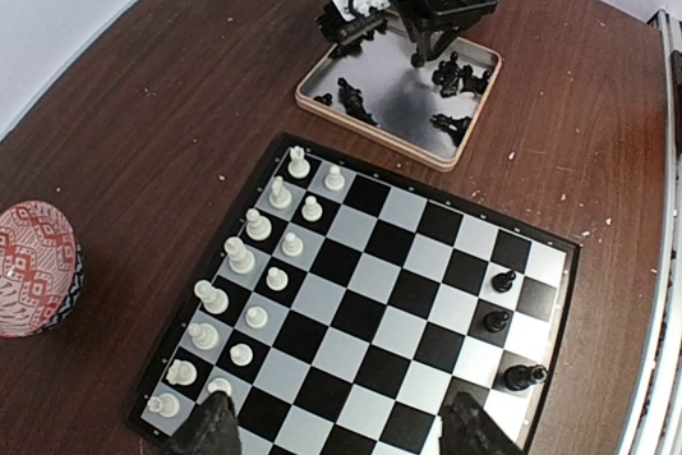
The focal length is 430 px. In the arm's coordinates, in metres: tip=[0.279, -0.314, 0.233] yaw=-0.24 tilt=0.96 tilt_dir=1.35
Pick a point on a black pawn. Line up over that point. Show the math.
Black pawn: at (519, 377)
Going straight down, the gripper lands at: (345, 418)
Offset right in the image ≈ 0.124 m
Offset up in the image ≈ 0.022 m
Image right, in the arm's axes = (cos(yaw), sin(yaw)) = (cos(-0.24), sin(-0.24)) = (0.971, -0.238)
Image up, in the arm's axes = (-sin(yaw), cos(yaw)) = (0.238, 0.971)
Move = offset right · image right + offset up · image up = 0.124 · (0.971, -0.238) + 0.022 · (0.238, 0.971) = (0.126, -0.008) m
Target = tip + move = (0.279, -0.314) + (0.126, -0.008) = (0.405, -0.322) m
Length of the move = √(0.126² + (-0.008)²) = 0.126 m
Lined up before the move (within 0.02 m)? 0.126 ≥ 0.02, so no
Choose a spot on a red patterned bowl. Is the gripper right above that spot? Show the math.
Red patterned bowl: at (27, 262)
Going straight down, the gripper lands at: (345, 418)
Offset right in the image ≈ -0.291 m
Offset up in the image ≈ 0.103 m
Image right, in the arm's axes = (cos(yaw), sin(yaw)) = (cos(-0.24), sin(-0.24)) = (0.971, -0.238)
Image up, in the arm's axes = (-sin(yaw), cos(yaw)) = (0.238, 0.971)
Move = offset right · image right + offset up · image up = -0.291 · (0.971, -0.238) + 0.103 · (0.238, 0.971) = (-0.258, 0.169) m
Target = tip + move = (0.279, -0.314) + (-0.258, 0.169) = (0.021, -0.145) m
Length of the move = √((-0.258)² + 0.169²) = 0.308 m
Lined up (within 0.02 m)? 0.308 ≥ 0.02, so no
